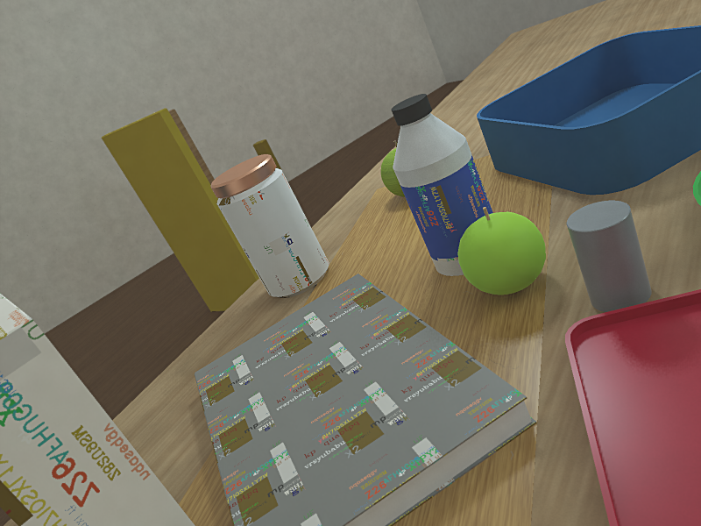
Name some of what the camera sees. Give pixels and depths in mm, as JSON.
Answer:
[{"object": "jar", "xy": [271, 226], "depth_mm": 566}, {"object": "book", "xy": [350, 414], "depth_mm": 364}]

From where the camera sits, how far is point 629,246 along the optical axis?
13.77 inches

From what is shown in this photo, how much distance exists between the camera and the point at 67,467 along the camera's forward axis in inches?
10.85

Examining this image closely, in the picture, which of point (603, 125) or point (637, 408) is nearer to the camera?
point (637, 408)

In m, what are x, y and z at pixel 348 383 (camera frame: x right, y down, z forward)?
(-0.001, 0.082, 0.394)

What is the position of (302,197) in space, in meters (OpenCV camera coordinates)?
(-0.306, -0.418, 3.723)

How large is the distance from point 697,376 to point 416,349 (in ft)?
0.539

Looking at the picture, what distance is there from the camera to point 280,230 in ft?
1.870

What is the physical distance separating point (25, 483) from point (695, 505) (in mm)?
293

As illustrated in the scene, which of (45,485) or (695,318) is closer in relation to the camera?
(45,485)

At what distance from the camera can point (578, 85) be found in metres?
0.698

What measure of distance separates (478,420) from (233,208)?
33.6cm

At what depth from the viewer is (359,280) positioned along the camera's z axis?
1.715 ft

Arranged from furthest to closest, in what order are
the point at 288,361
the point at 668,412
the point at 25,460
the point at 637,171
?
the point at 637,171 → the point at 288,361 → the point at 668,412 → the point at 25,460

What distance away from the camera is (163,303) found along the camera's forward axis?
3.099 metres

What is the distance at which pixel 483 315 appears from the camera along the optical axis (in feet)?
1.411

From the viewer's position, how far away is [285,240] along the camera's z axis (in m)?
0.574

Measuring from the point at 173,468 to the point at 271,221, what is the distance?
9.48 inches
